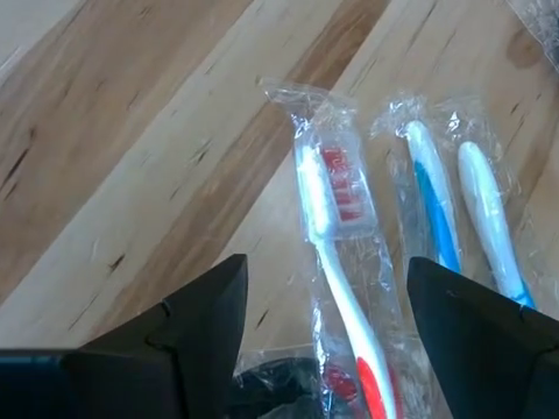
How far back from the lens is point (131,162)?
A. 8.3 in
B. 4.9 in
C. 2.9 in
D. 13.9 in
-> B.
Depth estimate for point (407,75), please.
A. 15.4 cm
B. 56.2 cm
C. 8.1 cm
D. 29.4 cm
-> A.
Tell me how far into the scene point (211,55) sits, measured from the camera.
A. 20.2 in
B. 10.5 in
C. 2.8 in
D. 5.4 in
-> D.
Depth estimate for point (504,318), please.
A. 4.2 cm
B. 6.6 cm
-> B.
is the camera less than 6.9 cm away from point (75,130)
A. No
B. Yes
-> A.
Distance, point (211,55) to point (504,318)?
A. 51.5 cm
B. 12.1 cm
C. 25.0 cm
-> B.
